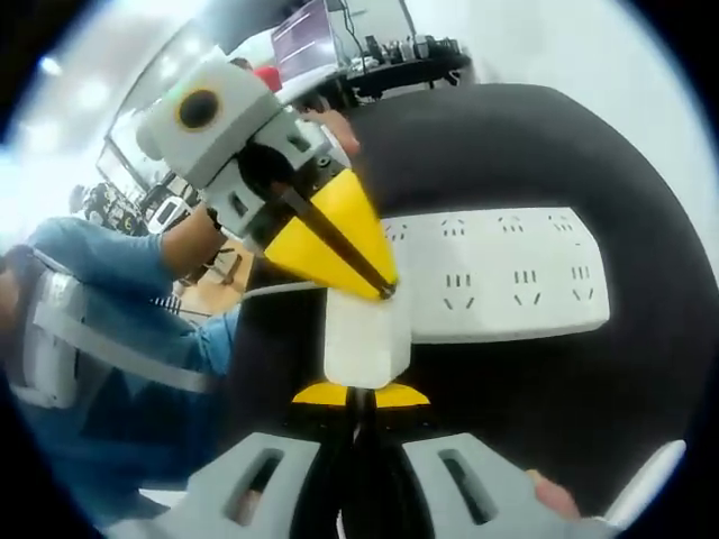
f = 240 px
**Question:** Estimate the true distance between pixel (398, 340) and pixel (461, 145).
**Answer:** The distance of pixel (398, 340) from pixel (461, 145) is about 11.2 inches.

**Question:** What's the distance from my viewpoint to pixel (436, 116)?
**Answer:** The distance between the lens and pixel (436, 116) is 13.4 inches.

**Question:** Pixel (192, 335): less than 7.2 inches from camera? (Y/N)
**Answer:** N

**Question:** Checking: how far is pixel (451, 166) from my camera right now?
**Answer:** The scene depth at pixel (451, 166) is 9.8 inches.

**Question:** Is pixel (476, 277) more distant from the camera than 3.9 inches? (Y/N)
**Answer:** Y

